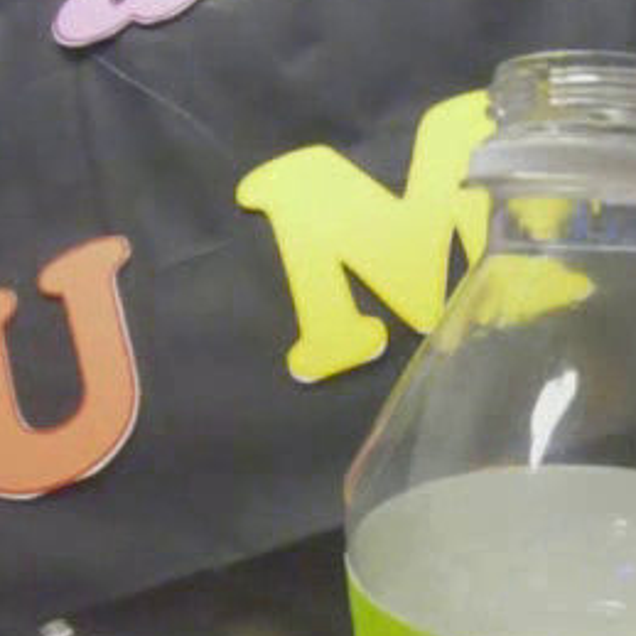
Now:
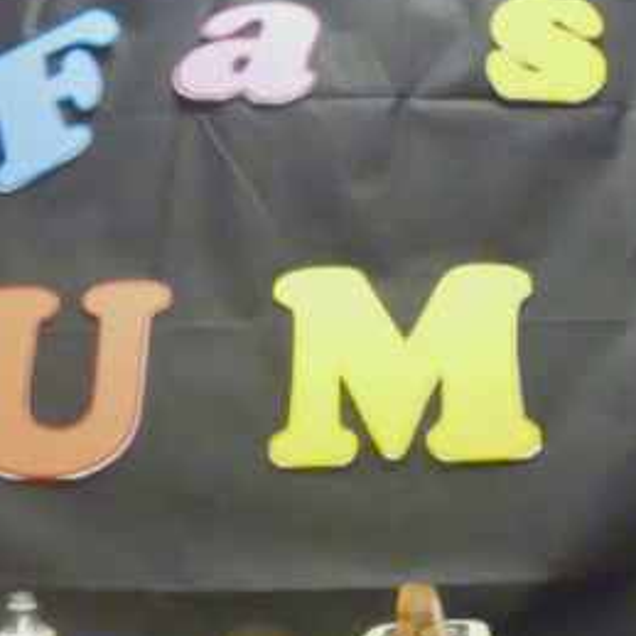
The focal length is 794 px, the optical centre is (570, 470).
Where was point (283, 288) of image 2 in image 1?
[247, 192]
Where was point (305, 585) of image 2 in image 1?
hidden
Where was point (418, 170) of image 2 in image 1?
[353, 27]
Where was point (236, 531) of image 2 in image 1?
[284, 472]
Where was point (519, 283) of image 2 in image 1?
[508, 104]
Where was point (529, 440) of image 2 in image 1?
[578, 269]
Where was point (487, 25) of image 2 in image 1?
out of view
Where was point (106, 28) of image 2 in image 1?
out of view
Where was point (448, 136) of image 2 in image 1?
out of view
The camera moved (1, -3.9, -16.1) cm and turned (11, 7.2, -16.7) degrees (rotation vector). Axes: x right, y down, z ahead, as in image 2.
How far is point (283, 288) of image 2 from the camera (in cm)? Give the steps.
Same point in image 1: (247, 192)
Lens distortion: too large to triangulate
Depth by eye ≈ 96.4 cm
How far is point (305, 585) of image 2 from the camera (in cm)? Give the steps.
Same point in image 1: hidden, so can't triangulate
Depth by eye ≈ 89.9 cm
